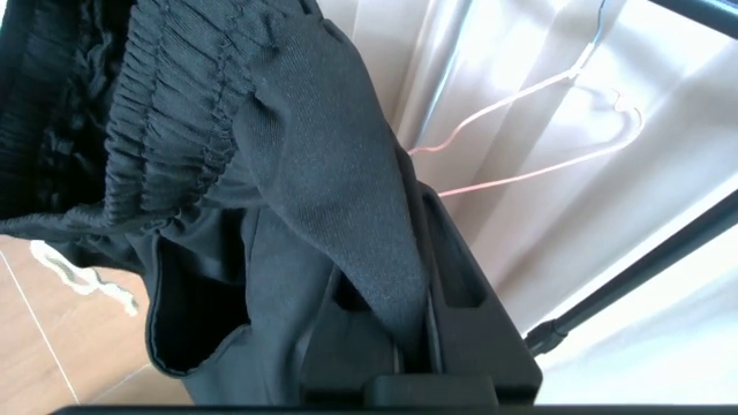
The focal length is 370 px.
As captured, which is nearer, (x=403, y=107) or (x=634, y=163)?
(x=634, y=163)

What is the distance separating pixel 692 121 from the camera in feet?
1.570

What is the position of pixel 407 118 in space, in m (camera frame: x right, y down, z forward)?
(0.081, -0.182, 0.764)

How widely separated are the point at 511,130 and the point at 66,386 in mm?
1246

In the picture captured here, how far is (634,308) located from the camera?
0.621 m

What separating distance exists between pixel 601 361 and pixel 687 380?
0.454ft

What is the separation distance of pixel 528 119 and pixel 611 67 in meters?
0.138

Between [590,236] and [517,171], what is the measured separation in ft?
0.546

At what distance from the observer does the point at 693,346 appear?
57.0cm

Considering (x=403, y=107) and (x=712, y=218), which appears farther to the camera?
(x=403, y=107)

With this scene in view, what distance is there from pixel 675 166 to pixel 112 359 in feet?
4.391

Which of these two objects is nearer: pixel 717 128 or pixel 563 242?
pixel 717 128

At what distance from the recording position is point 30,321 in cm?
104.9

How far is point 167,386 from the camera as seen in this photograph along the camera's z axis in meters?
1.033

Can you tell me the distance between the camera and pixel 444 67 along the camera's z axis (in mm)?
656

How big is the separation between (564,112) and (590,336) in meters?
0.437

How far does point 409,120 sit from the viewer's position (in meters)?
0.765

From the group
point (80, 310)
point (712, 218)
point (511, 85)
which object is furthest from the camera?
point (80, 310)

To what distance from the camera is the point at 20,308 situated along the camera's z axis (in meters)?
1.063

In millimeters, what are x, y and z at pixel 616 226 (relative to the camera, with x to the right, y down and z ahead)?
(403, 30, 604)

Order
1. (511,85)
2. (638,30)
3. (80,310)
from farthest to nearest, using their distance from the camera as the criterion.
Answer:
(80,310) > (511,85) > (638,30)

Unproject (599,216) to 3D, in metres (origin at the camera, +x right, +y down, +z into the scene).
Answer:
(0.382, 0.014, 0.617)

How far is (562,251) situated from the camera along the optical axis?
0.694 metres
